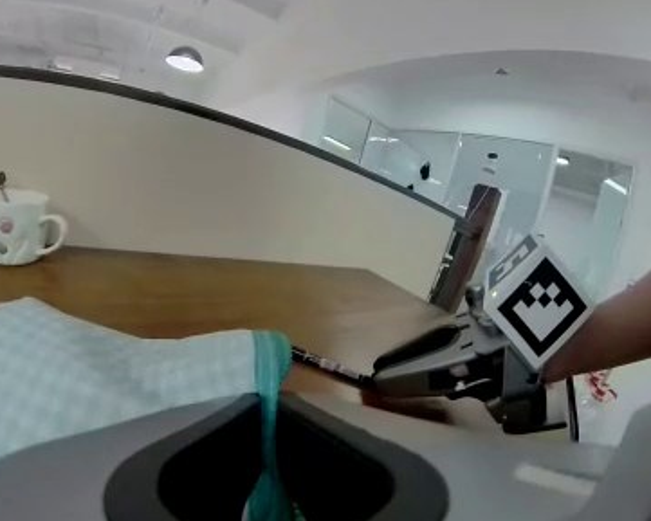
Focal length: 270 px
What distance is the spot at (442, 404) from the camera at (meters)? 0.286 m
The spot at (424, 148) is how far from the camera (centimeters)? 429.1 cm
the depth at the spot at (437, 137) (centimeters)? 413.7 cm
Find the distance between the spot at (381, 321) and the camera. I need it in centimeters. 46.8 cm
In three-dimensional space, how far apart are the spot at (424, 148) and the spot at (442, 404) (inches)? 185.7 in
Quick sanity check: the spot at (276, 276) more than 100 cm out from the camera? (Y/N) N
